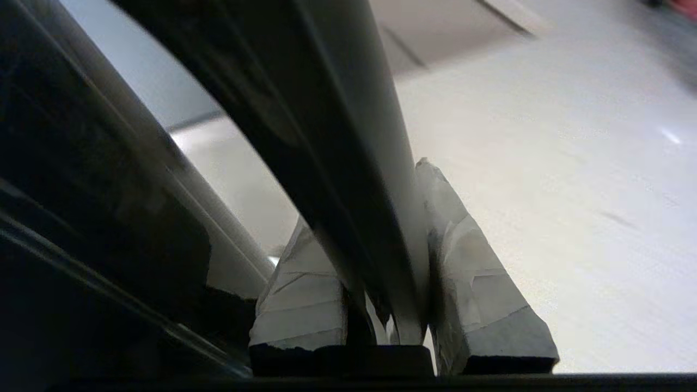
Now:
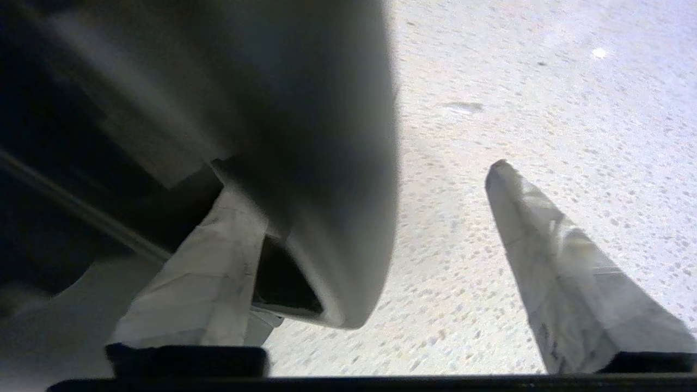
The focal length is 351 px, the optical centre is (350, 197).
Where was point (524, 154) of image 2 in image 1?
[640, 254]
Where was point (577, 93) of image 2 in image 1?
[673, 218]
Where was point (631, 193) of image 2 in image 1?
out of view
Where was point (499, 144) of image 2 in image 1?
[624, 245]
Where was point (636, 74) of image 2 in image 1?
out of view
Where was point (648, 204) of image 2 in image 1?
out of view
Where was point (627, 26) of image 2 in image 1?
out of view
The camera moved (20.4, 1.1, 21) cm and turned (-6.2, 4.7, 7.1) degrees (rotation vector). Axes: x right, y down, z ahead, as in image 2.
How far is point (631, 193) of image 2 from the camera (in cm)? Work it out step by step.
Same point in image 1: out of view, so can't triangulate
Estimated depth ~ 24.0 cm
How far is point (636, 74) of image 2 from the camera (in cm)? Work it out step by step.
Same point in image 1: out of view, so can't triangulate
Estimated depth ~ 29.1 cm
